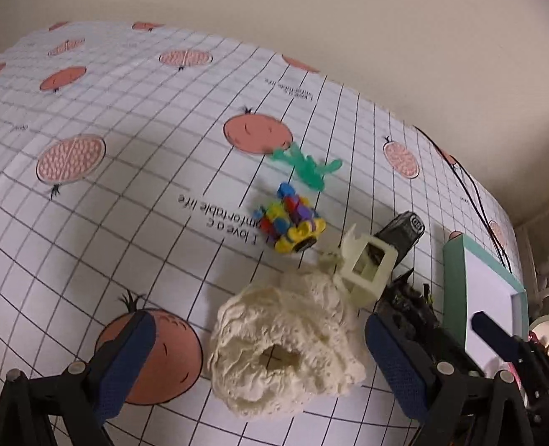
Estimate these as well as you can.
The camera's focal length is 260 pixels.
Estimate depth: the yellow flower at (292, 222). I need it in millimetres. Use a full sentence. Along the camera's viewing axis, the yellow flower at (292, 222) is 167 millimetres out.
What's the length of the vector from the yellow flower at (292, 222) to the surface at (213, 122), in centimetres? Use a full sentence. The yellow flower at (292, 222) and the surface at (213, 122) sit about 14.0 centimetres from each other.
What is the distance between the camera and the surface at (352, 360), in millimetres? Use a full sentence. The distance between the lens and the surface at (352, 360) is 120 millimetres.
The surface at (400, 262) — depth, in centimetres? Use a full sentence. Measured from the camera, the surface at (400, 262) is 20.6 centimetres away.
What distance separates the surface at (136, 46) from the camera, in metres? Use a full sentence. The z-distance from the camera to the surface at (136, 46) is 0.283 metres.
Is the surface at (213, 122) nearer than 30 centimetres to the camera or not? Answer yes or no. yes
